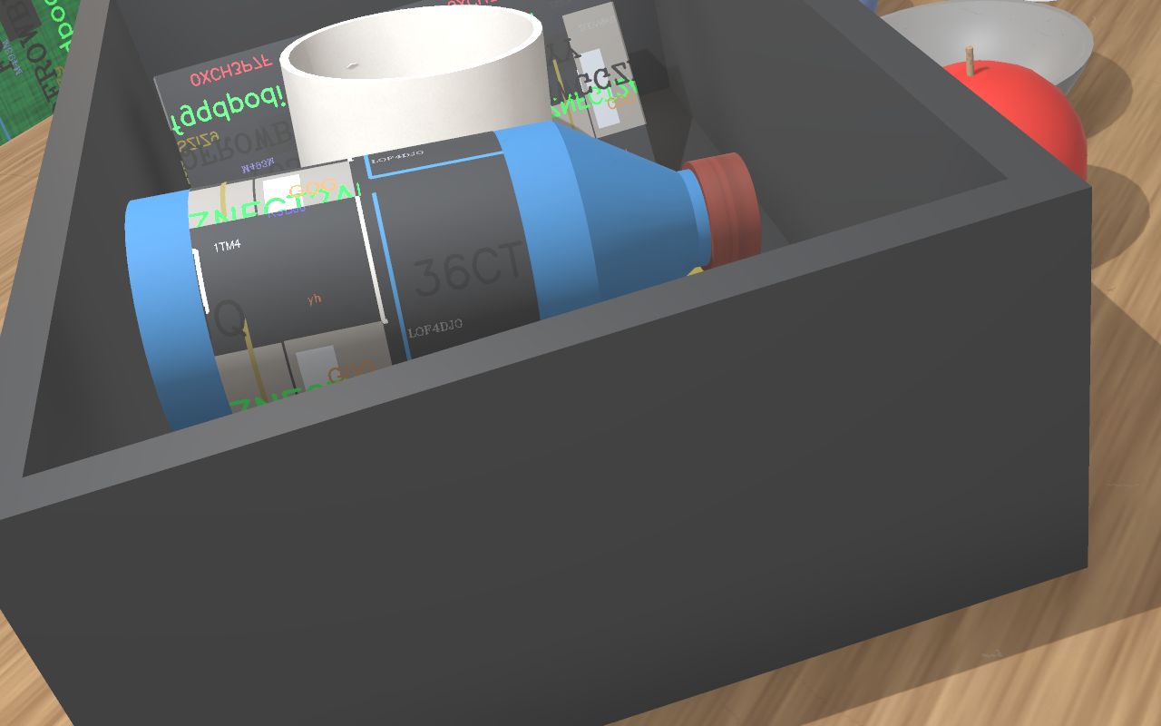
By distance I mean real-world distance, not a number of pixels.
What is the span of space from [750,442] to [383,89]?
18.2 cm

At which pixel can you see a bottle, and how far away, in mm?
(409, 257), 326 mm

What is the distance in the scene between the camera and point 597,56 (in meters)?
0.565

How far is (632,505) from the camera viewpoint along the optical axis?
12.96 inches

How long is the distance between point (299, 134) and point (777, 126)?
172 mm

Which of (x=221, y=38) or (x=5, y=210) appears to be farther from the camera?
(x=5, y=210)

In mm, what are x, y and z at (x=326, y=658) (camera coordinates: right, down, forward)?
(-62, 71, 333)

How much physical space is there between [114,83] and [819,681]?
35.7 centimetres

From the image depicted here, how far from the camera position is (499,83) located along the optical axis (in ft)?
1.465

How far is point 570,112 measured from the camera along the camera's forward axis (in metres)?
0.567

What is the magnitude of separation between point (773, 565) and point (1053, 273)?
0.099 m

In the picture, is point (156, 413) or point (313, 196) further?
point (156, 413)

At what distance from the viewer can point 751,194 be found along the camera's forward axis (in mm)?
354

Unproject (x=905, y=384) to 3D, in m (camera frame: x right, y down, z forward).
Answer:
(0.078, 0.005, 0.328)

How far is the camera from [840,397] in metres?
0.326

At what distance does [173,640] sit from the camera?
32.0 centimetres

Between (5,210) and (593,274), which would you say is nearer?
(593,274)

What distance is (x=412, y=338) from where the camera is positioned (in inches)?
13.00
